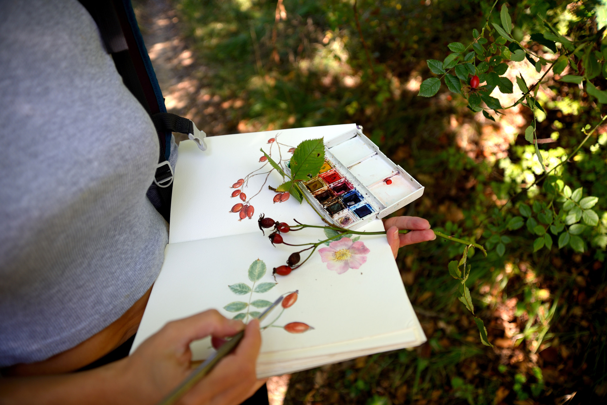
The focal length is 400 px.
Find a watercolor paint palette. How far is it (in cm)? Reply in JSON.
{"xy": [358, 183], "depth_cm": 32.4}
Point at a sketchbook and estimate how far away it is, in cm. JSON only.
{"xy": [248, 259], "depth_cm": 29.6}
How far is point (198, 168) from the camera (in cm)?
36.4
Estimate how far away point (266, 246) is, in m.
0.304
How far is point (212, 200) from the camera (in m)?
0.340
